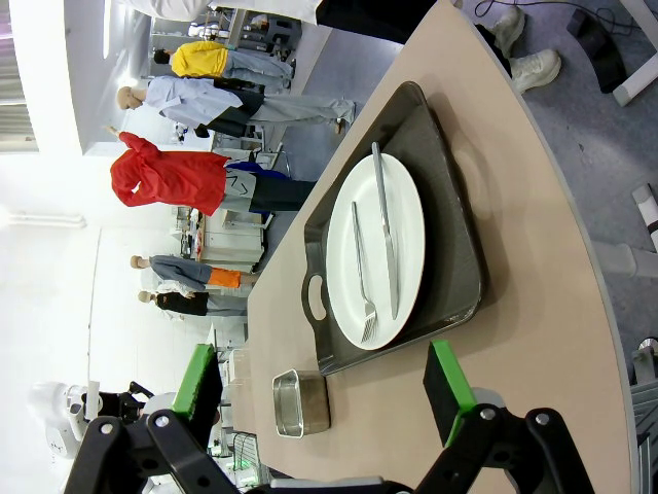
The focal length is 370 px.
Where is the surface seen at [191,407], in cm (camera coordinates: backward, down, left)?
(-9.9, 4.5, 4.1)

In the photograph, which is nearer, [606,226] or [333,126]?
[606,226]

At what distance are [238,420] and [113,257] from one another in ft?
13.312

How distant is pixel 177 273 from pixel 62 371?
2494 mm

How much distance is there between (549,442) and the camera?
2.96 inches

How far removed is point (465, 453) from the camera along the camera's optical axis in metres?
0.077

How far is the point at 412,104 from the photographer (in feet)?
1.415

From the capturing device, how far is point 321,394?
629 mm

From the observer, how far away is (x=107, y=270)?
5.003 metres

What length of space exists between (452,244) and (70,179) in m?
5.347

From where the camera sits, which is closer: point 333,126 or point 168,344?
point 333,126

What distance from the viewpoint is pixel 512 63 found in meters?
1.147

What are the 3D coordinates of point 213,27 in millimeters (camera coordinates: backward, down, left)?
(-4153, -3015, 1548)

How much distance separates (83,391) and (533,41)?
1.726m

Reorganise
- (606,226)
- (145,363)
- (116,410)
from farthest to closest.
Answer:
(145,363)
(606,226)
(116,410)

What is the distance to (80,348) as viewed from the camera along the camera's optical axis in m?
4.374

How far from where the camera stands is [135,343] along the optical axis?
485.7 centimetres

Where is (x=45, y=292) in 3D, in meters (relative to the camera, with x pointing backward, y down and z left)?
(-4.317, 0.566, 4.157)

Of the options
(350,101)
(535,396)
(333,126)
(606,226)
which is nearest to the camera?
(535,396)

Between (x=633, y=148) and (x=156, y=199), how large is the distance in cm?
271.0

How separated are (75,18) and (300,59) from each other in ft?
8.437

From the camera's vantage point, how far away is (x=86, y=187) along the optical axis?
14.416 ft
